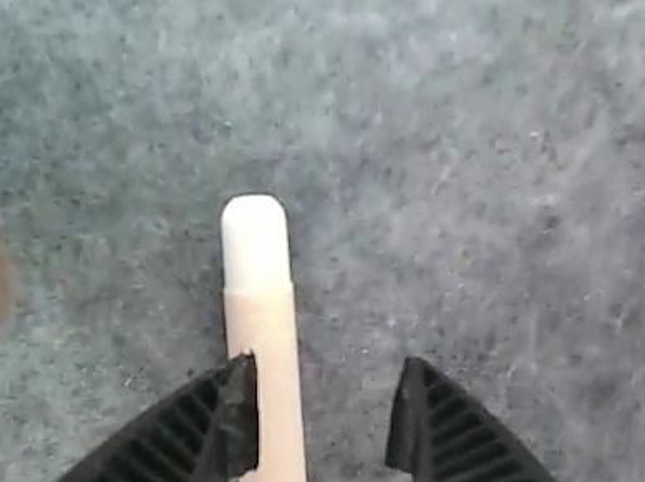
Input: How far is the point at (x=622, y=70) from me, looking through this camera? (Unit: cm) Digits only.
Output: 14.1
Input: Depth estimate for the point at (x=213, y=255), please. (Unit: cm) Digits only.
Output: 14.1
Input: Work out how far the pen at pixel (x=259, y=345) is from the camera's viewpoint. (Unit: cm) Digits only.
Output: 12.6
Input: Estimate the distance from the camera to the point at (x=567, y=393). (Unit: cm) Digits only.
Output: 14.8
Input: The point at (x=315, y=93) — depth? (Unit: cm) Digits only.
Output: 13.8
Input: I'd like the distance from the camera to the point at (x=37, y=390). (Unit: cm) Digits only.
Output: 14.1
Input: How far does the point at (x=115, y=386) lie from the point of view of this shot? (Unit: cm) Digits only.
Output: 14.2
